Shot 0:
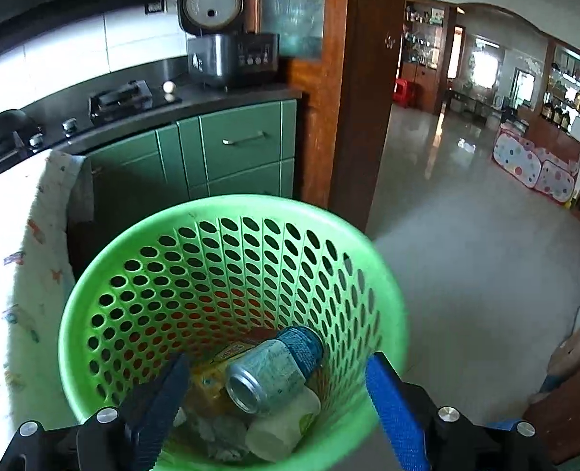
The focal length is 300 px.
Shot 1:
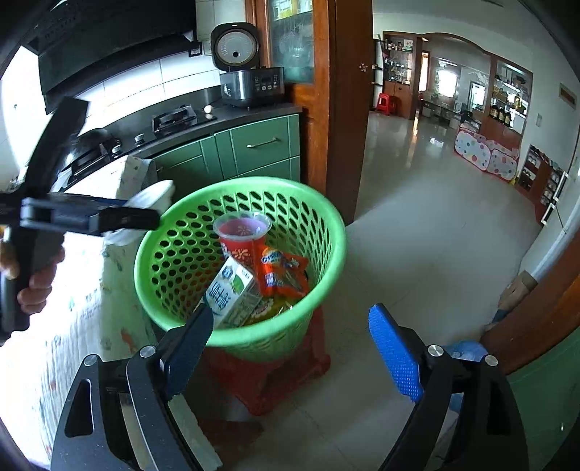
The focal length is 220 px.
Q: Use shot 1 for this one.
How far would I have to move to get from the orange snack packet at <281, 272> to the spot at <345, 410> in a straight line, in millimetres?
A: 732 mm
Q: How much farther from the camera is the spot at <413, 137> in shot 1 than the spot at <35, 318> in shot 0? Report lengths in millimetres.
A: 2652 mm
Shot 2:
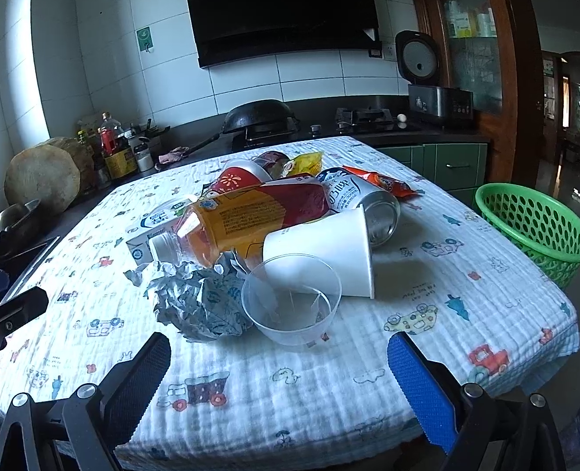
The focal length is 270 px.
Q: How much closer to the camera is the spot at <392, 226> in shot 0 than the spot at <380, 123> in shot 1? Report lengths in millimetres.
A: 1670 mm
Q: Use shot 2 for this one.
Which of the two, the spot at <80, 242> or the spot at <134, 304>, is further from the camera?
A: the spot at <80, 242>
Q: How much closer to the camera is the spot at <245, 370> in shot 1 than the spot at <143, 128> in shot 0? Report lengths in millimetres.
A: 272 mm
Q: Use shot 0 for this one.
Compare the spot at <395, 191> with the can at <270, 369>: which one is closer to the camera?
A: the can at <270, 369>
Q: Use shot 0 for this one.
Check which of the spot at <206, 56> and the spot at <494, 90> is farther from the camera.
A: the spot at <494, 90>
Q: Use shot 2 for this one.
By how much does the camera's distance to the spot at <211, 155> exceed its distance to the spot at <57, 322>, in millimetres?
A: 679 mm
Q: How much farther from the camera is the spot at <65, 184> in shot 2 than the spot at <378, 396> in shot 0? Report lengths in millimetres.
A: 629 mm
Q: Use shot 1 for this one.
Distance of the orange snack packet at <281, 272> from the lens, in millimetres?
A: 317 mm
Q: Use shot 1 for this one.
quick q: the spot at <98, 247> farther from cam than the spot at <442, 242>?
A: nope
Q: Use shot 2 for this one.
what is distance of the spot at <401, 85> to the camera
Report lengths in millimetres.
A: 1266 mm
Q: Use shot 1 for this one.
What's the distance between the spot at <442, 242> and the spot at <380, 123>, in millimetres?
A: 2991 mm
